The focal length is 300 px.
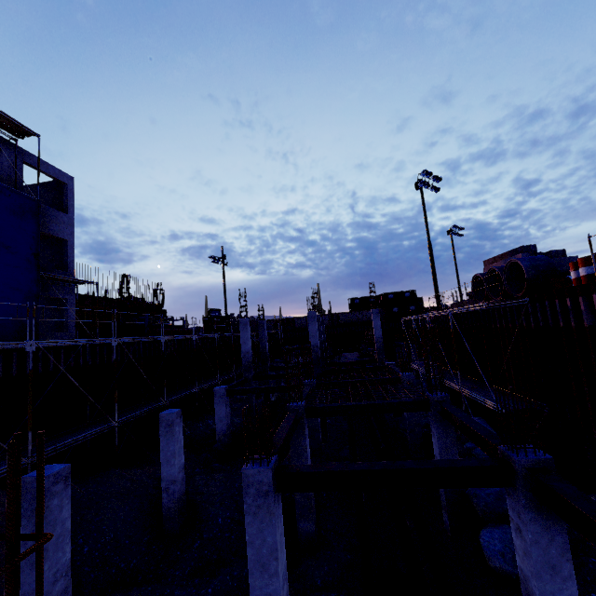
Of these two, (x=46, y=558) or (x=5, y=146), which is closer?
(x=46, y=558)

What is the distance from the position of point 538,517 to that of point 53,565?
9.67 metres

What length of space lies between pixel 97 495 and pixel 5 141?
19323 millimetres

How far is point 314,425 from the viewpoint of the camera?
15.4m

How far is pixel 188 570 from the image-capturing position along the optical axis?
31.7 feet

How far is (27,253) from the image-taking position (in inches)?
616

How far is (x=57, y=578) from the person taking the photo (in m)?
6.45

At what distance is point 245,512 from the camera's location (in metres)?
5.78

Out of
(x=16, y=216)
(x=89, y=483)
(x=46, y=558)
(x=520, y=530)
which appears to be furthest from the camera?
(x=16, y=216)

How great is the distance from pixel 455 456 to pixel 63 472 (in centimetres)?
1109

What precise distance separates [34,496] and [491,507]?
1164 cm

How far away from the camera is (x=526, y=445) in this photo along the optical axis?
18.7ft

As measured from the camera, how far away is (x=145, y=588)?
906 cm

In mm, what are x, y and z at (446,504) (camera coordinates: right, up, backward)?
(4860, -6749, -9750)

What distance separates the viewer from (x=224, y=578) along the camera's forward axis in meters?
9.04

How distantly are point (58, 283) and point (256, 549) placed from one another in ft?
67.6

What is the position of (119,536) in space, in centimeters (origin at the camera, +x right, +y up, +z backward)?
(-636, -852, -1062)

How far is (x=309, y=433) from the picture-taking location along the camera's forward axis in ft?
50.5

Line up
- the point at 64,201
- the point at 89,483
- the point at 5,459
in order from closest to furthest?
the point at 5,459, the point at 89,483, the point at 64,201

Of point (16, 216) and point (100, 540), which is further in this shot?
point (16, 216)

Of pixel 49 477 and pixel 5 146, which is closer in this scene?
pixel 49 477

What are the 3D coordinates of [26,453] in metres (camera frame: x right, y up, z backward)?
(-9.76, -5.57, -10.71)

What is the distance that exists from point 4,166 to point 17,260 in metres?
6.05
